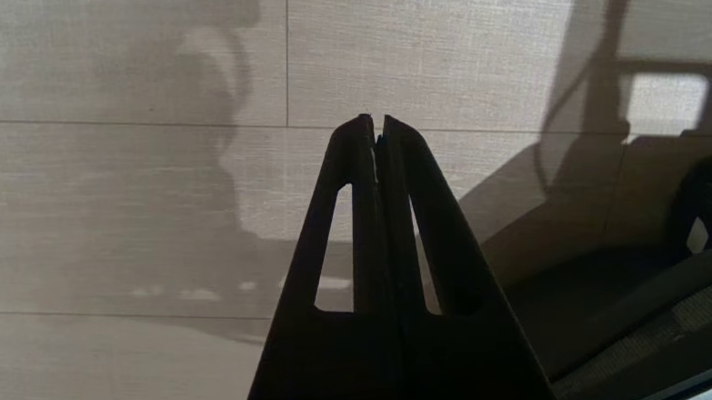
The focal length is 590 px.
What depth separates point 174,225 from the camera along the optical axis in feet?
1.699

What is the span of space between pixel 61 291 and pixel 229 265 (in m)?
0.163

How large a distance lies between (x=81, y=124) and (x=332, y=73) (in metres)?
0.211

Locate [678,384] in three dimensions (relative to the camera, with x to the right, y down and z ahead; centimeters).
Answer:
(15.8, 9.0, 30.5)

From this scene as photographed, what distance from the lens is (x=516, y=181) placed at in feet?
1.686

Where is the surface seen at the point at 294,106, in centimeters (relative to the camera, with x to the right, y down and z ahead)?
(-5.0, -7.6, 47.2)

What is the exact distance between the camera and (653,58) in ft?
1.538

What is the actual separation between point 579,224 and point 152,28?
1.305ft

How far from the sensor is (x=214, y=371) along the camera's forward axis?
0.597m

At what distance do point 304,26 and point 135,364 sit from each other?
0.377 meters

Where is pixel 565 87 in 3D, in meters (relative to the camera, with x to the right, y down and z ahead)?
(0.166, -0.091, 0.477)

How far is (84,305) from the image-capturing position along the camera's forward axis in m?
0.554

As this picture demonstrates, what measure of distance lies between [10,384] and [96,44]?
1.242 ft

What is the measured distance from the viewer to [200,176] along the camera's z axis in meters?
0.497

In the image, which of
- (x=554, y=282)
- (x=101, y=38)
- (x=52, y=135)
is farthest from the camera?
(x=554, y=282)

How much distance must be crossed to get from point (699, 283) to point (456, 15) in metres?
0.242

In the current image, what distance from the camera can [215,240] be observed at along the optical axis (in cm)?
52.8

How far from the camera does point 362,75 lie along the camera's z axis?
18.23 inches

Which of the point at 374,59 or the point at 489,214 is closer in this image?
the point at 374,59

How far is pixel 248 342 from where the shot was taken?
581 mm

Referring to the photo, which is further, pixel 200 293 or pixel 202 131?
pixel 200 293

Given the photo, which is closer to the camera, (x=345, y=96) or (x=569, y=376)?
(x=569, y=376)

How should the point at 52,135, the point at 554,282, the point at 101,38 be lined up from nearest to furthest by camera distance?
1. the point at 101,38
2. the point at 52,135
3. the point at 554,282
